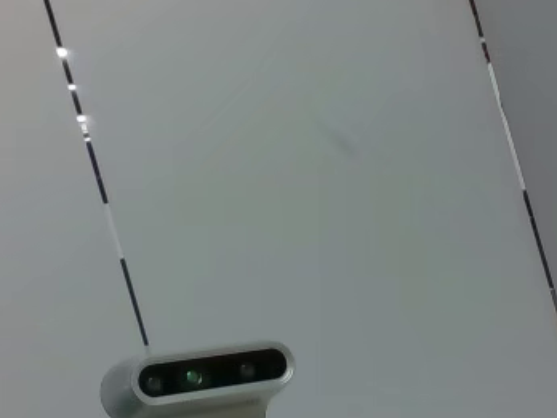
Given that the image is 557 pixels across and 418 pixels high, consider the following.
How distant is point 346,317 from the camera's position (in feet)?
3.012

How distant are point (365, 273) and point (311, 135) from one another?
0.466 feet

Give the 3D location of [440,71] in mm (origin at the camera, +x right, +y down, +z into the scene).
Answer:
(160, -136, 960)

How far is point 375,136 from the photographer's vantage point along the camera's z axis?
941mm

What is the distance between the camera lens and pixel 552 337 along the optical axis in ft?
3.132

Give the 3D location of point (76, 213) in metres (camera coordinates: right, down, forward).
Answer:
(-0.181, 0.005, 0.877)

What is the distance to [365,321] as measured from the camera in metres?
0.921

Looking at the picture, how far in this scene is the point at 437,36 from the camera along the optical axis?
96.3 cm

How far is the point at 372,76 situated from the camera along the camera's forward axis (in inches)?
37.25

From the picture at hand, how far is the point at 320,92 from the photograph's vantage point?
935mm

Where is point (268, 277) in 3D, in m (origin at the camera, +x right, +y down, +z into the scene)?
(-0.010, 0.065, 0.907)

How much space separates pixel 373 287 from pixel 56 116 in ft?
1.093

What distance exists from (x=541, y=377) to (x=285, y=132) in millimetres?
350

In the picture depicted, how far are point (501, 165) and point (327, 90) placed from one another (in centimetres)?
19.0

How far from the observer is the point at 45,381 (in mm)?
857

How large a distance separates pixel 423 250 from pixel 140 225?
273 millimetres

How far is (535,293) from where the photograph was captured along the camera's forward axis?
3.135 ft

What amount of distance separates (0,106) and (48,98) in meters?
0.042
